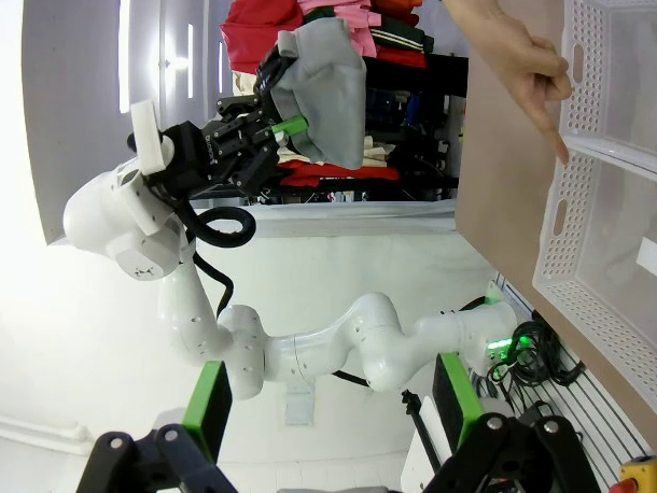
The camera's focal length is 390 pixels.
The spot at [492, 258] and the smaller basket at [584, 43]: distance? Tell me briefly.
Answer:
Around 48.2 cm.
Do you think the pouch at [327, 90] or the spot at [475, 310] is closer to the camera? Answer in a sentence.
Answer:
The pouch at [327, 90] is in front.
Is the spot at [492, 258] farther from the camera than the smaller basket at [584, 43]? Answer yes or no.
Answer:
Yes
